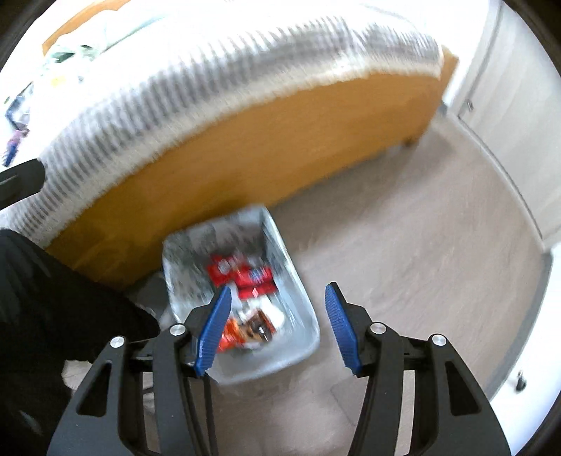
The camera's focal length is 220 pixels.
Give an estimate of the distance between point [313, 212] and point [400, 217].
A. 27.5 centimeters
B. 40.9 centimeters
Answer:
A
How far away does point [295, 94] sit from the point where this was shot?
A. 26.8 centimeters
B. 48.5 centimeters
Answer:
A
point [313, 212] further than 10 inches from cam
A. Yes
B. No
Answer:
A
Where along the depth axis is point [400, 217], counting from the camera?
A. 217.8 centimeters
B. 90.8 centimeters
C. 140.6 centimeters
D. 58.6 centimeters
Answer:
D
